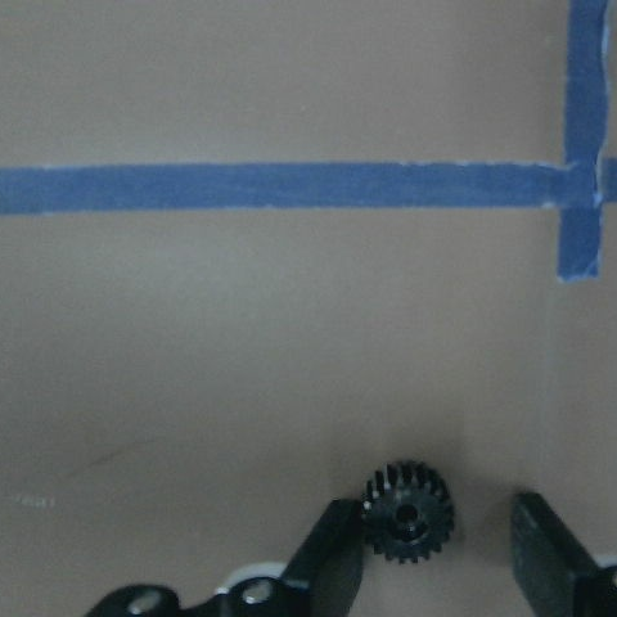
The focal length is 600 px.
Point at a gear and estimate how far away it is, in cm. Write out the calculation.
Position in the image: (405, 500)
Opposite edges: (408, 462), (408, 559)
Size in the image = 559 − 462 = 97 px
True size ≈ 2.2 cm
Distance = focal length × true size ÷ size in the image = 600 × 2.2 ÷ 97 = 13.6 cm
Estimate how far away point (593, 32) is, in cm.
13.1
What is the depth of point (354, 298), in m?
0.139
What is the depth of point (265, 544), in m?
0.149
